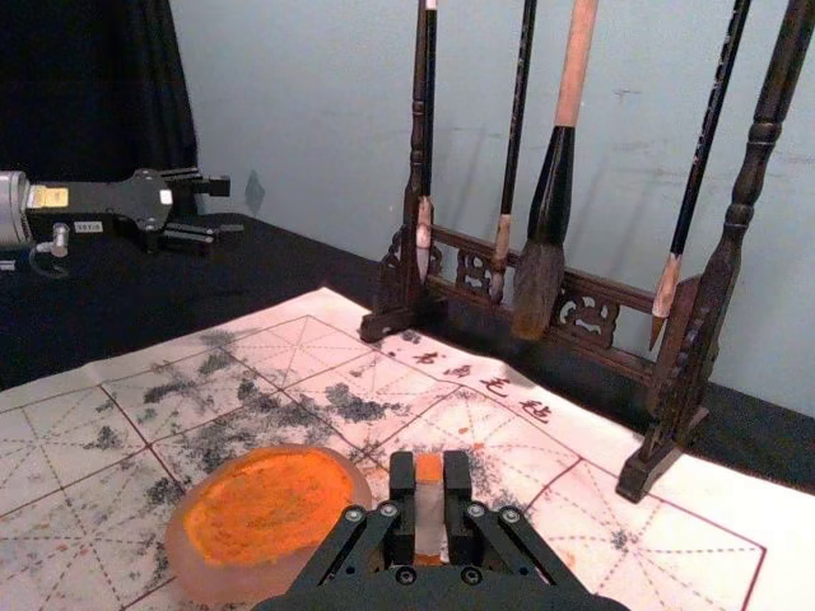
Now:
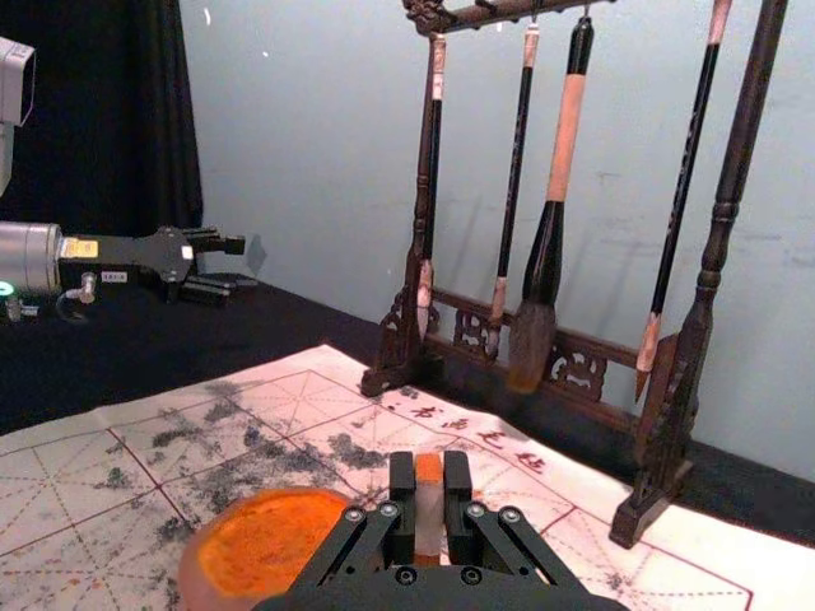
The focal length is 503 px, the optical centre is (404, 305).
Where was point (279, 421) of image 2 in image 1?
[275, 372]
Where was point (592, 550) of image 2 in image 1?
[598, 506]
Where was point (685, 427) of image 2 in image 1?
[703, 374]
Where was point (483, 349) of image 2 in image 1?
[487, 292]
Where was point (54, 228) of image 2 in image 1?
[16, 176]
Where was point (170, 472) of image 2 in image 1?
[160, 430]
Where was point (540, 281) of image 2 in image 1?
[547, 219]
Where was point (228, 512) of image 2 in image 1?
[218, 473]
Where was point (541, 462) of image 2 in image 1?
[547, 411]
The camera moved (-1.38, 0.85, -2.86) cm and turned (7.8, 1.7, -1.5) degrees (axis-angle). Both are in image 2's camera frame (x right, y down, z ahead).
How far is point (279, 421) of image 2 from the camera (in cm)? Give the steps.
Same point in image 1: (275, 372)
Lens distortion: small
With the camera's turn undone = (275, 372) rotated by (-7.8, -1.7, 1.5) degrees = (252, 441)
Shift in x = 252 − 279 = -27 px
Pixels from centre = 252 − 404 = -152 px
Depth = (focal length × move right − pixels from centre × move ahead) ÷ shift = (503 × (-1.38) − (-152) × (-2.86)) ÷ (-27) = (-694.14 − 434.72) ÷ (-27) = -1128.86 ÷ (-27) = 41.8 cm
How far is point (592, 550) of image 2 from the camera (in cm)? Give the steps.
Same point in image 1: (598, 506)
Lens distortion: small
With the camera's turn undone = (598, 506) rotated by (-7.8, -1.7, 1.5) degrees = (587, 593)
Shift in y = 593 − 550 = 43 px
Pixels from centre = 593 − 305 = 288 px
Depth = (focal length × move down − pixels from centre × move ahead) ÷ shift = (503 × 0.85 − 288 × (-2.86)) ÷ 43 = (427.55 − (-823.68)) ÷ 43 = 1251.23 ÷ 43 = 29.1 cm
